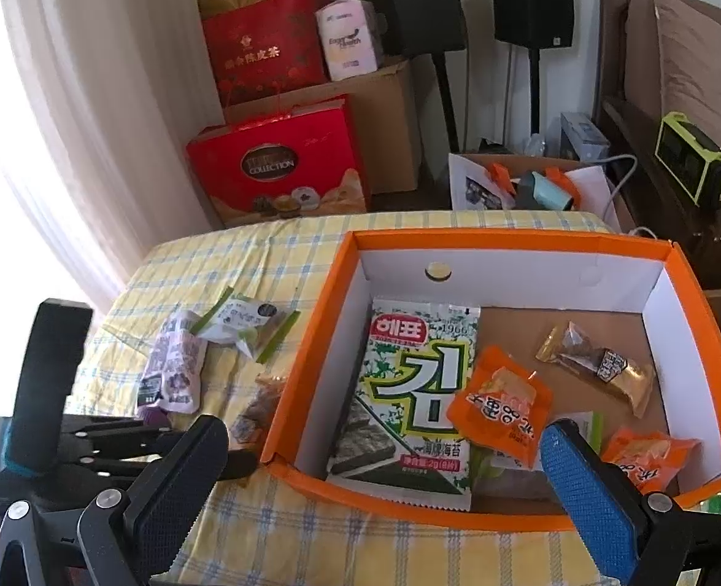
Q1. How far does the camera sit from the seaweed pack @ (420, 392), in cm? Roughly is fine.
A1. 22 cm

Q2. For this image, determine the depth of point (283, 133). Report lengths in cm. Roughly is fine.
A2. 63 cm

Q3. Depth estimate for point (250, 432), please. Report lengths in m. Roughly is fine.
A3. 0.24 m

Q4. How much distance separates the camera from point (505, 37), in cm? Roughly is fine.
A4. 70 cm

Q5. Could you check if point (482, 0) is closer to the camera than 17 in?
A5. No

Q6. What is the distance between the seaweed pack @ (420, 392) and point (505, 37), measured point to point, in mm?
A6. 872 mm

